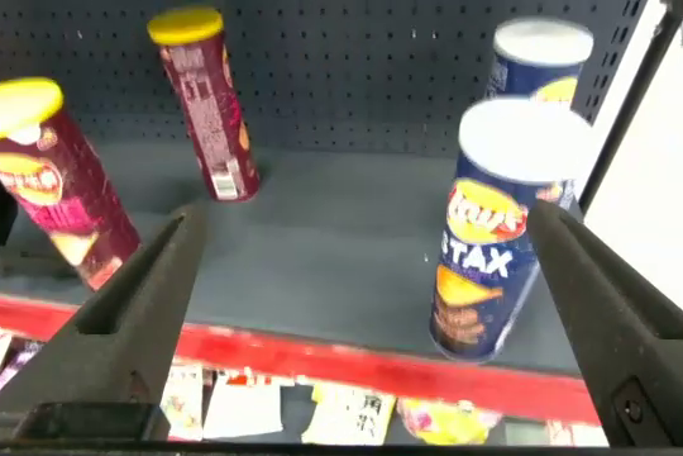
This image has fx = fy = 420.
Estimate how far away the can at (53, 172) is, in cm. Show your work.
True span ≈ 6.5 cm
Opposite edges: (19, 203), (87, 143)
Span in the image = sqrt((87 - 19)^2 + (203 - 143)^2) = 91 px
Depth = focal length * true span / span in the image = 420 * 6.5 / 91 = 30.0 cm
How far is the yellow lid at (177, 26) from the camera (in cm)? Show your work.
True span ≈ 6.6 cm
Opposite edges: (149, 31), (221, 19)
Span in the image = sqrt((221 - 149)^2 + (31 - 19)^2) = 73 px
Depth = focal length * true span / span in the image = 420 * 6.6 / 73 = 38.0 cm
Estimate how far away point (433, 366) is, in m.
0.35
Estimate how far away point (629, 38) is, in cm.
43.0
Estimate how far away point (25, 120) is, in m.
0.27
